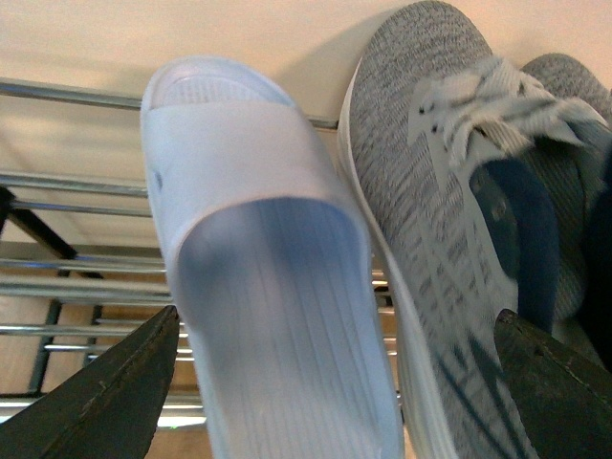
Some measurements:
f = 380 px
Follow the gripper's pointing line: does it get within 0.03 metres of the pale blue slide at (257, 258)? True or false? false
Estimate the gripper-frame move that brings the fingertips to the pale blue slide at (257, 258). left by 0.030 metres, down by 0.027 metres and forward by 0.070 metres
